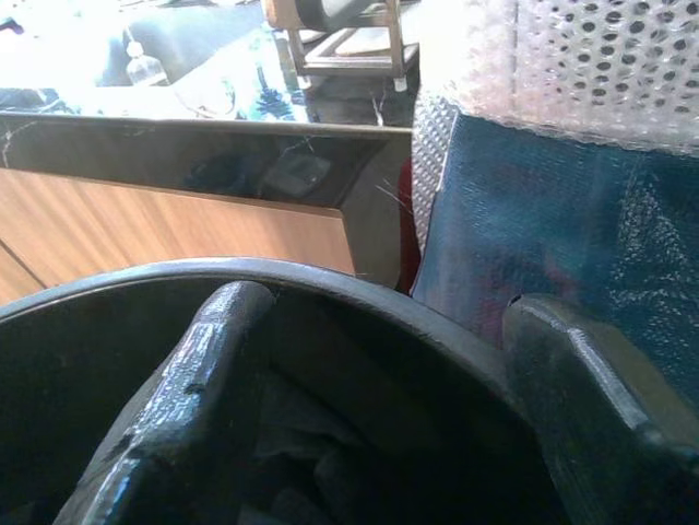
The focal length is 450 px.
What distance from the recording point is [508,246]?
25.4 cm

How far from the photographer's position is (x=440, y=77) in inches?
8.93

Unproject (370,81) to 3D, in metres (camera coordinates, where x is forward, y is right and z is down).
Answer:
(0.393, 0.016, -0.160)

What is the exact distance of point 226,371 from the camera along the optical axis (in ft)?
0.221

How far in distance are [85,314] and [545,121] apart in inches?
7.78

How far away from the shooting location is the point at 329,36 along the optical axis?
437mm

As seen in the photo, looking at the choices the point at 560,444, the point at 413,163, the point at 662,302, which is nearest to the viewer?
the point at 560,444

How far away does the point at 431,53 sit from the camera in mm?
223

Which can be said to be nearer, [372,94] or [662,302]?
[662,302]

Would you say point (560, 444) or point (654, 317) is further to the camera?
point (654, 317)

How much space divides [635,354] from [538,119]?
0.144 m

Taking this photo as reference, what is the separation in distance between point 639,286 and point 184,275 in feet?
0.675

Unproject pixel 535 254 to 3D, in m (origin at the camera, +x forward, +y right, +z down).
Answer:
(0.243, 0.100, -0.004)

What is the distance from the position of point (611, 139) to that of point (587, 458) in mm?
150

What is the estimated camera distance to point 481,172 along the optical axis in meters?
0.246

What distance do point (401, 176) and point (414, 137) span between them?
0.067 m

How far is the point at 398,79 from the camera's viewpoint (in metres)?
0.375

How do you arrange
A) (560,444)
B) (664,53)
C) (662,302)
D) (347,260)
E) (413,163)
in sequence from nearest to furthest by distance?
(560,444), (664,53), (662,302), (413,163), (347,260)

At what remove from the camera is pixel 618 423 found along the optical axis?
62mm

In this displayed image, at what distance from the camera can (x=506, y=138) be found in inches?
8.53

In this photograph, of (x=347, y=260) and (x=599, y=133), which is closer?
(x=599, y=133)

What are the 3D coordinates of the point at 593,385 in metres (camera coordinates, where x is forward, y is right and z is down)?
(0.067, 0.037, 0.019)

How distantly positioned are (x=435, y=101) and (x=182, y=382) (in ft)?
0.755
